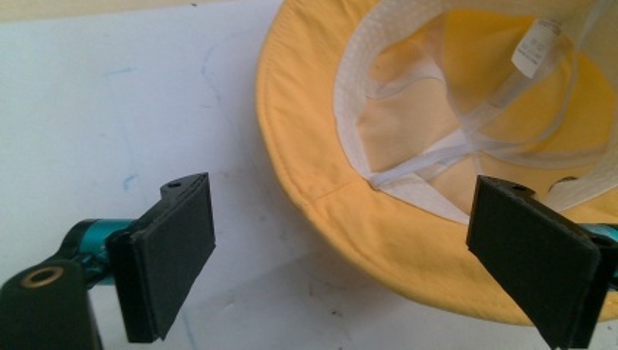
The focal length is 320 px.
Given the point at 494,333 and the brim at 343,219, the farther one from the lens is the point at 494,333.
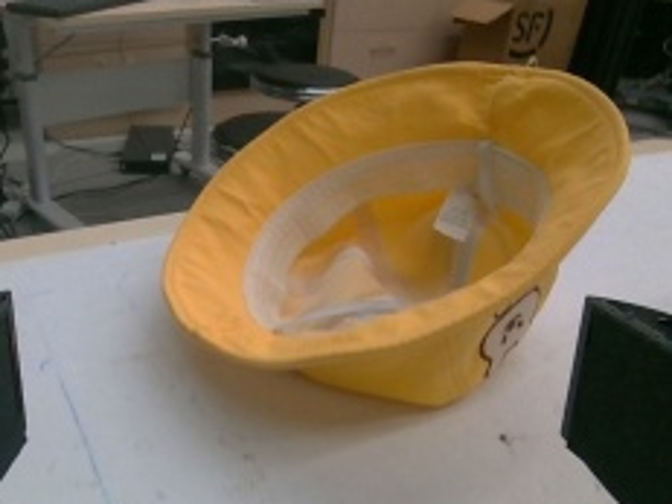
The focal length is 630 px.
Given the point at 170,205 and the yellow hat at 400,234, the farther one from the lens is the point at 170,205.
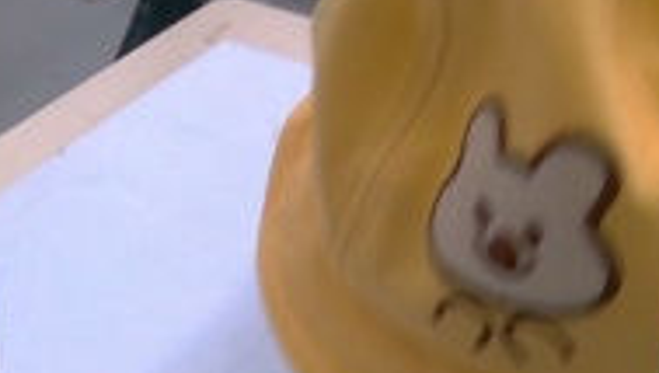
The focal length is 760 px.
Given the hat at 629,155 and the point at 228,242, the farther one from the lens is the point at 228,242.
